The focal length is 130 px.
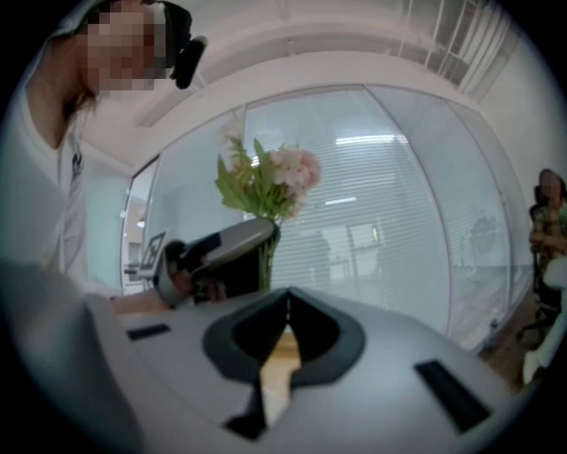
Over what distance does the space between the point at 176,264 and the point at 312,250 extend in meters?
0.556

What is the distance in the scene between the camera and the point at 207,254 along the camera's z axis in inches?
4.94

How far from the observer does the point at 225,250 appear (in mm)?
127

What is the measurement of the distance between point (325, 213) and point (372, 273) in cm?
36.5

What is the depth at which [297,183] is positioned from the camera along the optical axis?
0.503 ft

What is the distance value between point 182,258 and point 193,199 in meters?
0.927

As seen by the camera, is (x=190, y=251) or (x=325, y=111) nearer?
(x=190, y=251)

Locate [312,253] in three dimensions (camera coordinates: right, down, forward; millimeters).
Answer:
(124, 138, 612)

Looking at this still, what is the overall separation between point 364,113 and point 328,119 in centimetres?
28.8

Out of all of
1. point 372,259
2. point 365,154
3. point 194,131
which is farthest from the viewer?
point 194,131

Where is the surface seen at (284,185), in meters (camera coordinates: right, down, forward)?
(-0.001, -0.045, 0.155)

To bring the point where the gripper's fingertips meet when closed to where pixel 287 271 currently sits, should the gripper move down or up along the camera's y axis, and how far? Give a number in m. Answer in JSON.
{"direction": "down", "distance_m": 0.176}

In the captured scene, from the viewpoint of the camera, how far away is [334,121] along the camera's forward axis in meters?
0.751

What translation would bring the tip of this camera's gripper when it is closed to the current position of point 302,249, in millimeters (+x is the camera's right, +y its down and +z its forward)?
(86, 70, 518)

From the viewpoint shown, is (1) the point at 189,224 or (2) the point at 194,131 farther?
(2) the point at 194,131

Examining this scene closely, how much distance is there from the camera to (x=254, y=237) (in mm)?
138

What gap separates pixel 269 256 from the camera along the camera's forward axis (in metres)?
0.158

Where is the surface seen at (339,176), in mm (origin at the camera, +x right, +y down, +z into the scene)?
(287, -250, 664)

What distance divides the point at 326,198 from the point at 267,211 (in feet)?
1.827

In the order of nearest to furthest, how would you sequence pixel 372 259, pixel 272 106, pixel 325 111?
pixel 372 259, pixel 325 111, pixel 272 106

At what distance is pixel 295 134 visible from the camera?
2.576 feet

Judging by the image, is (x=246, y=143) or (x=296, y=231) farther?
(x=246, y=143)

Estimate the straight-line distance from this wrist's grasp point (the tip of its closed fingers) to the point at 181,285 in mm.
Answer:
112

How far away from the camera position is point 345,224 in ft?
1.995

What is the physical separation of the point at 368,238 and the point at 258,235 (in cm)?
60.4

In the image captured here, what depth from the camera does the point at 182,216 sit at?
83.2 cm

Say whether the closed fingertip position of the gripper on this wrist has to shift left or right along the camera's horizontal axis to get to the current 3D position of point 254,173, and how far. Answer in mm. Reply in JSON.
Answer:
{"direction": "left", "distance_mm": 29}
